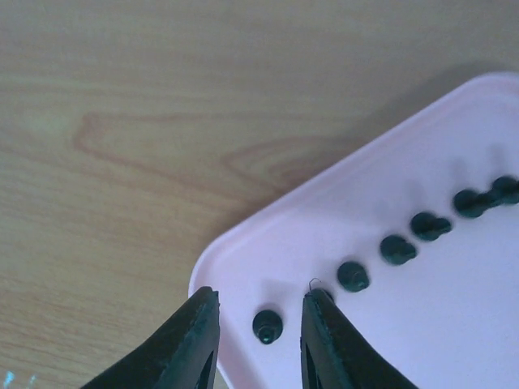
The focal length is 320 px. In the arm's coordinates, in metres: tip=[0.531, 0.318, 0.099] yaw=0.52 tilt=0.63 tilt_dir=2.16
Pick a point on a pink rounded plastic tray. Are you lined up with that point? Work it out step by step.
Pink rounded plastic tray: at (439, 314)
Where the gripper would land if it went straight down: (270, 283)
Offset right in the image ≈ 0.087 m
Offset up in the image ≈ -0.015 m
Image right, in the arm's axes = (cos(yaw), sin(yaw)) = (cos(0.52), sin(0.52)) = (0.868, 0.497)
Image up, in the arm's axes = (-sin(yaw), cos(yaw)) = (-0.497, 0.868)
Move = offset right × image right + offset up × image up = 0.087 × (0.868, 0.497) + (-0.015) × (-0.497, 0.868) = (0.083, 0.030) m
Target = tip + move = (0.531, 0.318) + (0.083, 0.030) = (0.614, 0.348) m
Length of the move = √(0.083² + 0.030²) = 0.088 m
Lined up (within 0.02 m)? 0.088 ≥ 0.02, so no
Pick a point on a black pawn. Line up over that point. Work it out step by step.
Black pawn: at (427, 227)
Where the gripper would land if it went straight down: (270, 283)
Offset right in the image ≈ 0.080 m
Offset up in the image ≈ 0.029 m
Image right, in the arm's axes = (cos(yaw), sin(yaw)) = (cos(0.52), sin(0.52)) = (0.868, 0.497)
Image up, in the arm's axes = (-sin(yaw), cos(yaw)) = (-0.497, 0.868)
Move = offset right × image right + offset up × image up = 0.080 × (0.868, 0.497) + 0.029 × (-0.497, 0.868) = (0.055, 0.065) m
Target = tip + move = (0.531, 0.318) + (0.055, 0.065) = (0.586, 0.383) m
Length of the move = √(0.055² + 0.065²) = 0.085 m
Lined up to begin with (within 0.02 m)? 0.085 ≥ 0.02, so no
